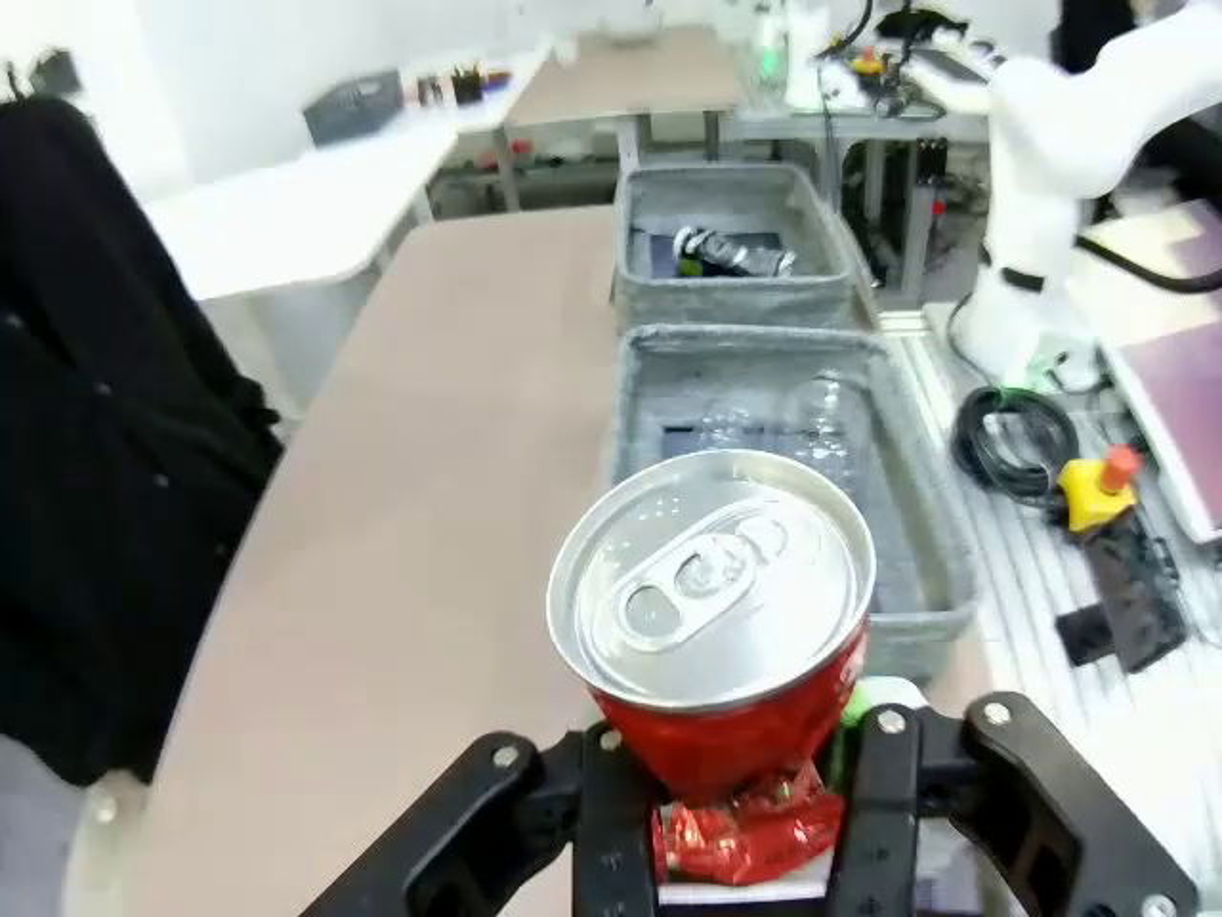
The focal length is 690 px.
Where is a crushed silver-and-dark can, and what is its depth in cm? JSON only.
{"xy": [707, 253], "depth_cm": 71.1}
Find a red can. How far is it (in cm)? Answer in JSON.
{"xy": [711, 587], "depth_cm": 9.8}
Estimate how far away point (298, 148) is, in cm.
182.6
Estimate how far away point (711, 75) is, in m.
1.67
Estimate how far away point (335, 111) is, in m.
1.57
